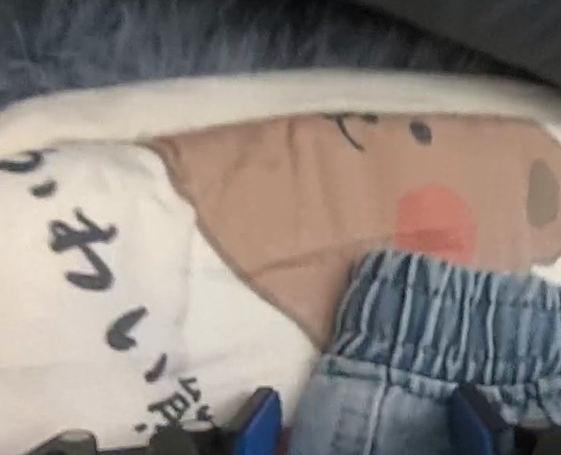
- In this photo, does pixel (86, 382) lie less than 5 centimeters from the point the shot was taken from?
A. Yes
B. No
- B
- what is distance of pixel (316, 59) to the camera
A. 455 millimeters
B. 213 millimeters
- B
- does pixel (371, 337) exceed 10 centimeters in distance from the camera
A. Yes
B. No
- A
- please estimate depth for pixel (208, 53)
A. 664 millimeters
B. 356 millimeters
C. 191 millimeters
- C
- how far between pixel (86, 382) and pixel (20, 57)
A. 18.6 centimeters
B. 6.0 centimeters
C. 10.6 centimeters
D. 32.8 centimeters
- C
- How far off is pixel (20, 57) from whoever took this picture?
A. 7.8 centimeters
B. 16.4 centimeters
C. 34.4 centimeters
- B
